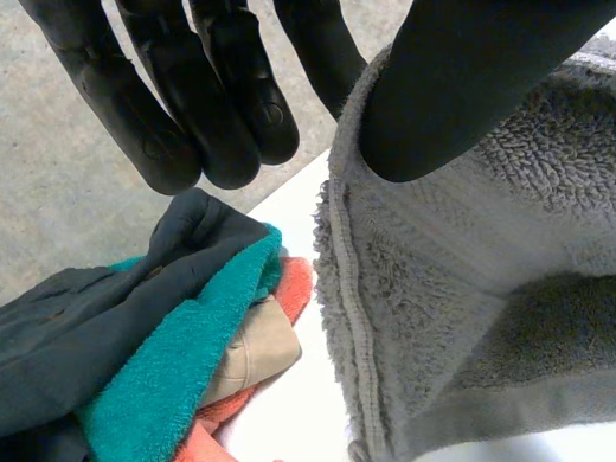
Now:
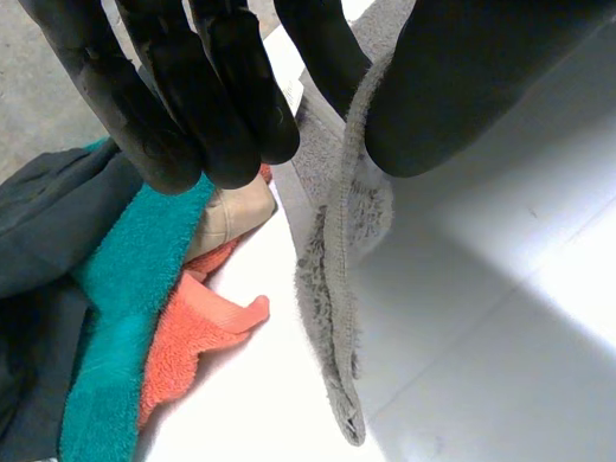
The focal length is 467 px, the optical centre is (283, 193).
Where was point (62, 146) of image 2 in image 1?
[87, 262]
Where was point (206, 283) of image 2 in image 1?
[217, 436]
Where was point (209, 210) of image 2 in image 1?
[230, 351]
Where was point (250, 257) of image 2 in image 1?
[268, 409]
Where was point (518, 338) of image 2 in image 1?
out of view
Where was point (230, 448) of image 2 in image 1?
out of view
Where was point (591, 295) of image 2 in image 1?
out of view
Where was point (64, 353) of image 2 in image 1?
out of view
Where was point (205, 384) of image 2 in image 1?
out of view
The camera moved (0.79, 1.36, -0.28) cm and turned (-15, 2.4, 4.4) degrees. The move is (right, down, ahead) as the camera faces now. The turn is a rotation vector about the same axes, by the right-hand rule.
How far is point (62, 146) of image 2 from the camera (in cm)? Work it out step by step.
Match in image 1: (87, 262)
Lens distortion: small
With the camera's turn undone = (87, 262) rotated by (15, -2.4, -4.4) degrees = (67, 155)
Parallax in y = 155 − 146 = 9 px, too small to triangulate
Depth by eye ≈ 62.7 cm
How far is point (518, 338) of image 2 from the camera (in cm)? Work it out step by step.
Match in image 1: out of view, so can't triangulate
Depth by eye ≈ 17.7 cm
